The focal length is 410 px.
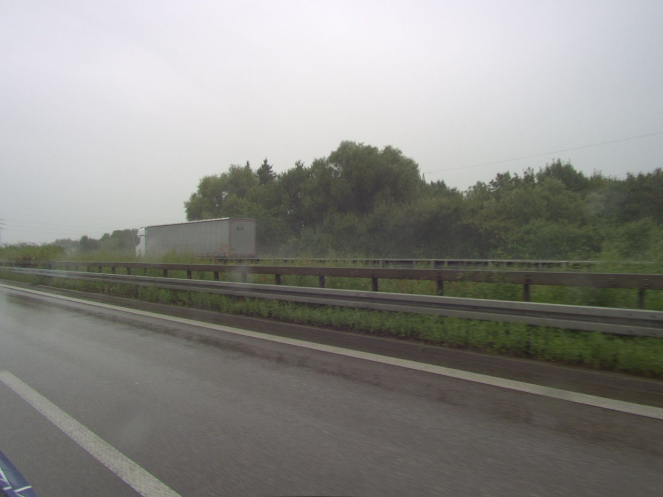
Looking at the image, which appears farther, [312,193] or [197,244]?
[312,193]

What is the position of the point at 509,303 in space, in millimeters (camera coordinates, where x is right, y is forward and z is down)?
(2512, 5953, 757)

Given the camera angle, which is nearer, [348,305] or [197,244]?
[348,305]

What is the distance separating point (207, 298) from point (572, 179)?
2044 inches

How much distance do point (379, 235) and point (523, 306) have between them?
96.1 ft

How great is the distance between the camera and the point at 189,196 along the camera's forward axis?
6406cm

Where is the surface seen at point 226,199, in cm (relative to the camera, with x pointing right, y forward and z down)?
(-1629, 6352, -745)

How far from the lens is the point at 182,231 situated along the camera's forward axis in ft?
117

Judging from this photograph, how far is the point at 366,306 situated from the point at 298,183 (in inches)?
1815

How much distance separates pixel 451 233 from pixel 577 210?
1174 centimetres

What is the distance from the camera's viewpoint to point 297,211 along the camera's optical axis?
165 ft

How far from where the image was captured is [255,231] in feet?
100

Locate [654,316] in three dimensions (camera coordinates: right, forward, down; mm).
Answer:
(3751, 4946, 771)

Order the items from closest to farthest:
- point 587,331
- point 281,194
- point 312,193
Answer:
point 587,331, point 312,193, point 281,194

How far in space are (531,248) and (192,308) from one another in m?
23.2

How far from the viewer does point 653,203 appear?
4516 centimetres

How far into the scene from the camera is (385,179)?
46.6 meters

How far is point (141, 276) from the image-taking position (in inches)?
536

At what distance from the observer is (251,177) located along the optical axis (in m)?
63.3

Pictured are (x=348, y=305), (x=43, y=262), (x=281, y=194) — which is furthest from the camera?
(x=281, y=194)

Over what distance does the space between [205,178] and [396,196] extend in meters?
30.4

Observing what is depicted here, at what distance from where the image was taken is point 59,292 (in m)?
16.6

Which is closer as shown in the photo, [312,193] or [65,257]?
[65,257]
